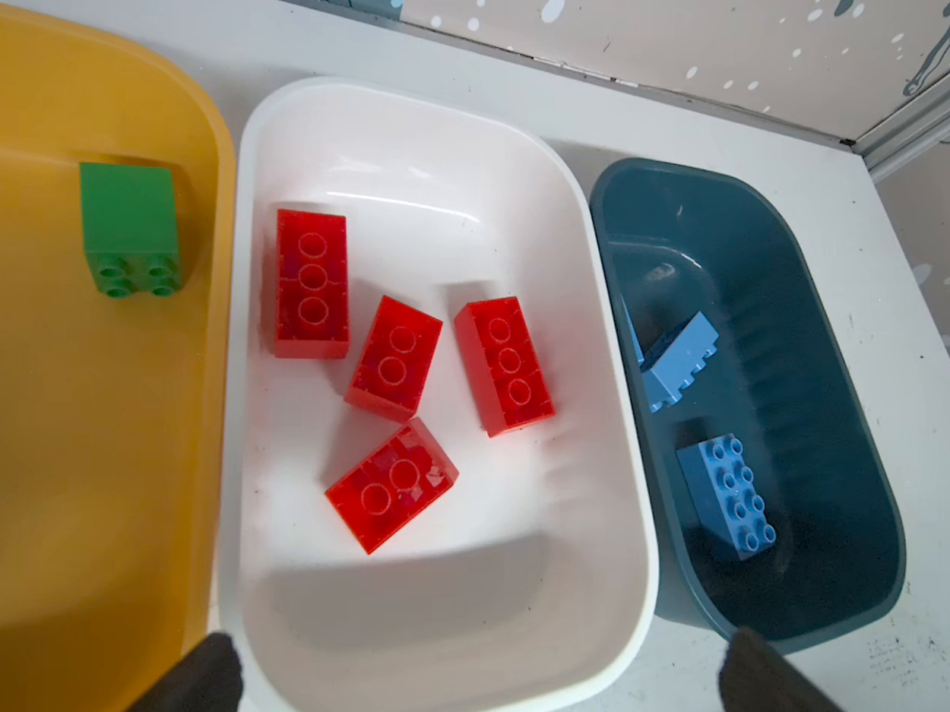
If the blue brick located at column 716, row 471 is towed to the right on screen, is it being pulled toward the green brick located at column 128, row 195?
no
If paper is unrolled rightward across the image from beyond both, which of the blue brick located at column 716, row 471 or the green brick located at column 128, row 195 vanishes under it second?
the blue brick
